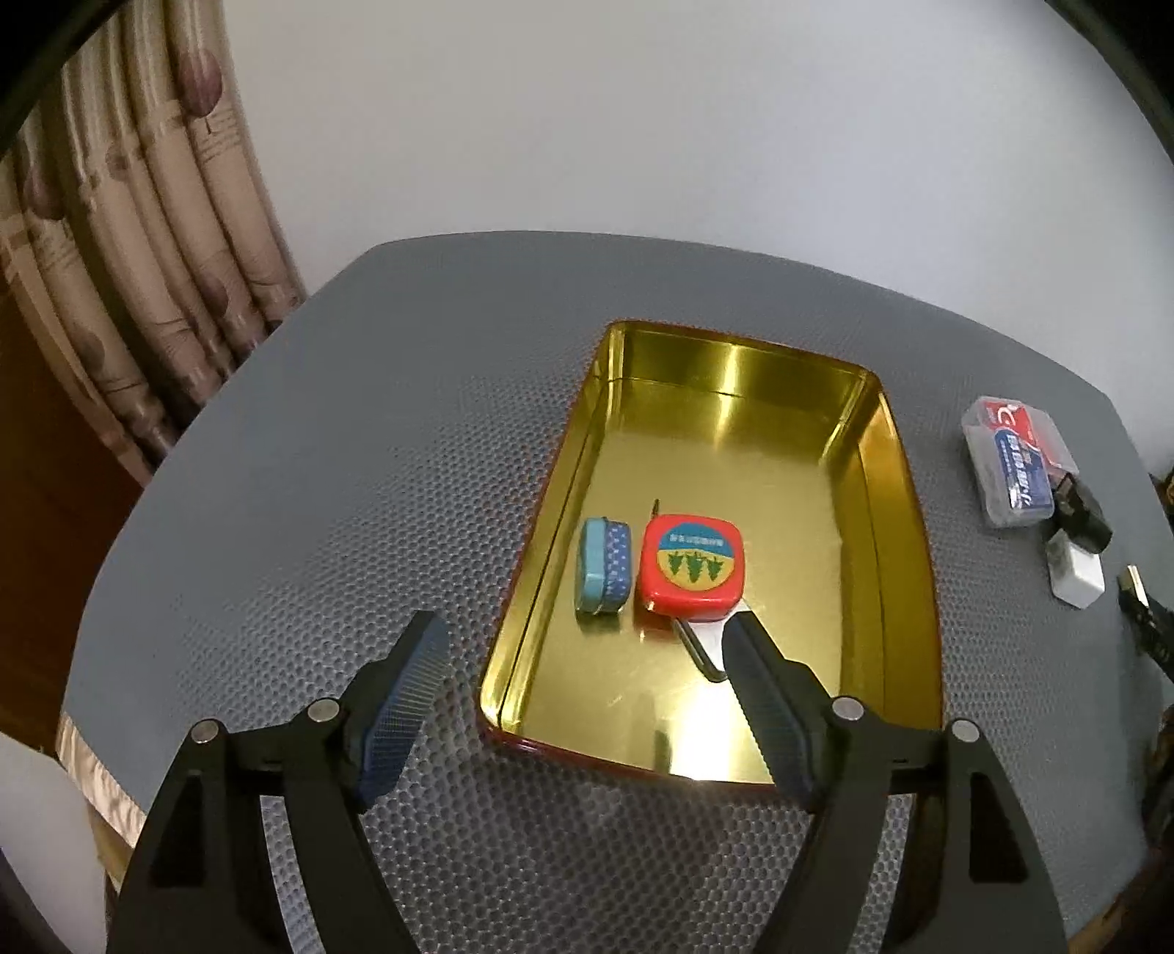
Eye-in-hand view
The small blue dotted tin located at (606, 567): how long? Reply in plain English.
Tip to tip, the small blue dotted tin located at (606, 567) measures about 4.1 centimetres.

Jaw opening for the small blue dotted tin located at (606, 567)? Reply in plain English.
In reality, the small blue dotted tin located at (606, 567) is 2.2 centimetres wide.

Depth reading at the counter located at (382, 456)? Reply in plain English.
The distance from the camera to the counter located at (382, 456) is 26.1 centimetres.

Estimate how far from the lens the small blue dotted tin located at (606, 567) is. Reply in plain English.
In camera coordinates, the small blue dotted tin located at (606, 567) has a depth of 18.0 centimetres.

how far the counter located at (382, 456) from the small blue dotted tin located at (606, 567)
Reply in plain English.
The actual distance between the counter located at (382, 456) and the small blue dotted tin located at (606, 567) is close to 16.6 centimetres.

